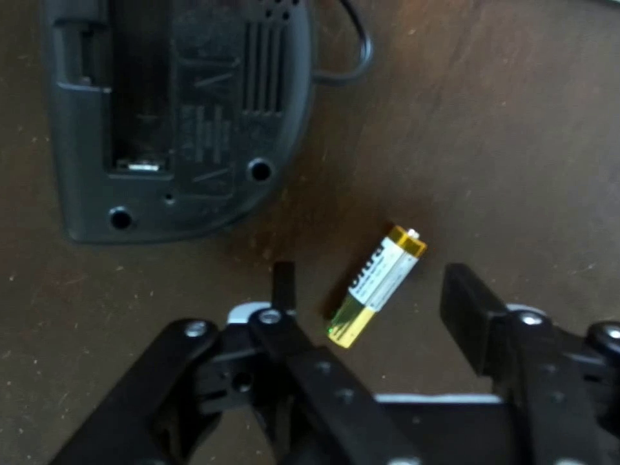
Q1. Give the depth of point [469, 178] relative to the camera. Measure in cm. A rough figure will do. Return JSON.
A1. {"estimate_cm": 18}

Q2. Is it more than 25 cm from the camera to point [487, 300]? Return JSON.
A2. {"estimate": false}

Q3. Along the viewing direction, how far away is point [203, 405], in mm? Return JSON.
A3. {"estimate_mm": 114}

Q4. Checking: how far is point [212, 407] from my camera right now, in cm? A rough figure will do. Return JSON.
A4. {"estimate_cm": 12}

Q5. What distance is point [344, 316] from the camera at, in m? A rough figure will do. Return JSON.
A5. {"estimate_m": 0.18}

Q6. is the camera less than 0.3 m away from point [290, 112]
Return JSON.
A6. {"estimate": true}

